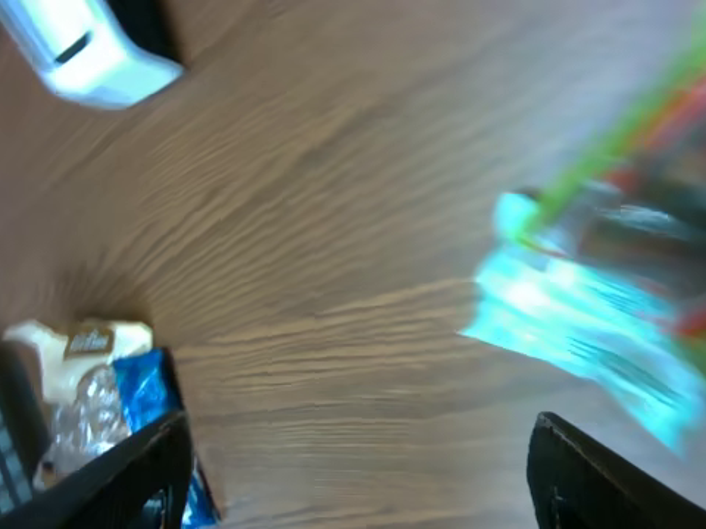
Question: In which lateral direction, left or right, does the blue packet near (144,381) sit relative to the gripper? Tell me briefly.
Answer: For the blue packet near (144,381), it's left.

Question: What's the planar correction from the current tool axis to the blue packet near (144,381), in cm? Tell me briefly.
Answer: You'd move 20.6 cm left and 22.2 cm down.

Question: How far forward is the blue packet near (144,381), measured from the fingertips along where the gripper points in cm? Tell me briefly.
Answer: About 29.5 cm, forward only.

